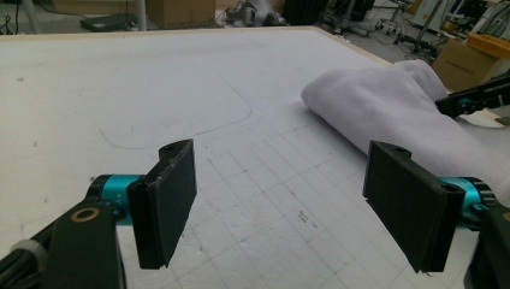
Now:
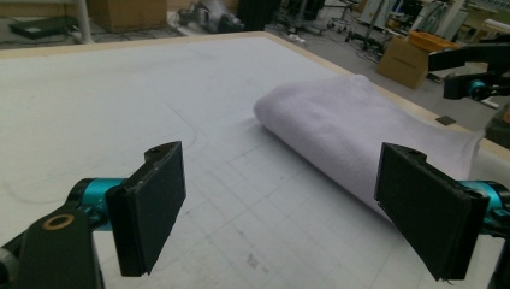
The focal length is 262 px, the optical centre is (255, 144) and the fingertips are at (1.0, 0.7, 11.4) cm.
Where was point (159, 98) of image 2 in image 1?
[218, 76]
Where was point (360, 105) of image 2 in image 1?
[410, 94]
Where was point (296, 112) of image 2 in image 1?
[341, 101]
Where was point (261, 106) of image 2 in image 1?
[307, 93]
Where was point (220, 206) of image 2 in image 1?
[274, 169]
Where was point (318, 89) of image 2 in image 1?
[367, 76]
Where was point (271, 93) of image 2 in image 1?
[318, 79]
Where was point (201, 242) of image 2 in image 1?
[257, 195]
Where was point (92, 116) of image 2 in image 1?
[163, 86]
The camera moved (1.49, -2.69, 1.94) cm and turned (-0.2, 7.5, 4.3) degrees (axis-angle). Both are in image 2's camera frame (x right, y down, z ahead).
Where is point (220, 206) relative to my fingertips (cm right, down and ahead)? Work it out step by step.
In image 1: (274, 169)
Lens distortion: small
Corrected for the turn = (274, 169) rotated by (0.2, -7.5, -4.3) degrees = (241, 168)
Parallax in y = 168 - 206 = -38 px
Pixels from centre = 168 - 144 = 24 px
Depth = (focal length * move down - pixels from centre * move ahead) / parallax = (262 * (-2.69) - 24 * 1.94) / (-38) = (-704.78 - 46.56) / (-38) = -751.34 / (-38) = 19.8 cm
Right of the camera = (x - centre x) * depth / focal length = (220 - 255) * 19.8 / 262 = -2.6 cm
Down from the camera = (y - centre y) * depth / focal length = (206 - 144) * 19.8 / 262 = 4.7 cm
Offset = (right, down, depth) - fingertips = (-2.6, 4.7, 19.8) - (1.0, 0.7, 11.4) = (-3.6, 4.0, 8.4) cm
Between the fingers? no
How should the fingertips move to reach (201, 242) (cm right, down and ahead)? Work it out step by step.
In image 1: (257, 195)
Lens distortion: small
Corrected for the turn = (257, 195) rotated by (0.2, -7.5, -4.3) degrees = (226, 195)
Parallax in y = 195 - 242 = -47 px
Pixels from centre = 195 - 144 = 51 px
Depth = (focal length * move down - pixels from centre * move ahead) / parallax = (262 * (-2.69) - 51 * 1.94) / (-47) = (-704.78 - 98.94) / (-47) = -803.72 / (-47) = 17.1 cm
Right of the camera = (x - centre x) * depth / focal length = (201 - 255) * 17.1 / 262 = -3.5 cm
Down from the camera = (y - centre y) * depth / focal length = (242 - 144) * 17.1 / 262 = 6.4 cm
Offset = (right, down, depth) - fingertips = (-3.5, 6.4, 17.1) - (1.0, 0.7, 11.4) = (-4.5, 5.7, 5.7) cm
Between the fingers? no
